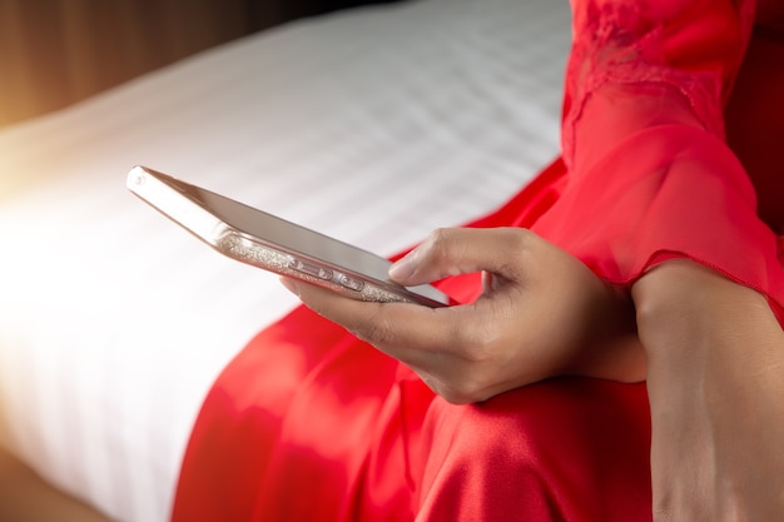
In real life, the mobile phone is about 14.2 centimetres long.
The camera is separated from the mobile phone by 62.3 centimetres.
